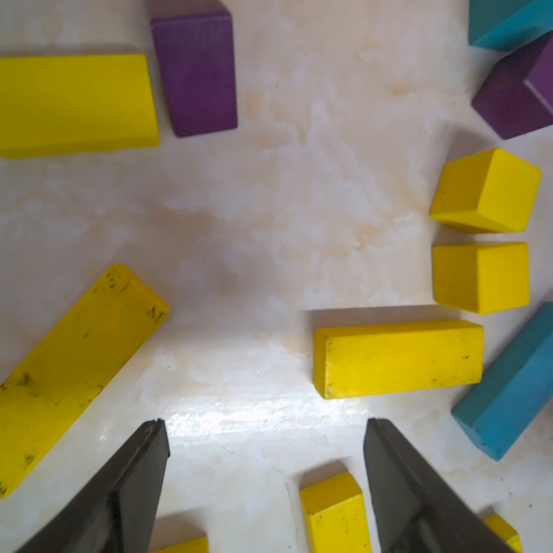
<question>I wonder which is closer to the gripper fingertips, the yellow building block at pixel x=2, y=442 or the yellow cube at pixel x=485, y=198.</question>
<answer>the yellow building block</answer>
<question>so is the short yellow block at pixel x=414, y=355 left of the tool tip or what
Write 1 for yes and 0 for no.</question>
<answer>0</answer>
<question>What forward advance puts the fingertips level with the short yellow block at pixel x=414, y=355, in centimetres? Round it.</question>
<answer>6 centimetres</answer>
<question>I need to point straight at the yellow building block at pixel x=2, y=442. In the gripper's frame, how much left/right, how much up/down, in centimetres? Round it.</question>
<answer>10 centimetres to the left; 2 centimetres down</answer>
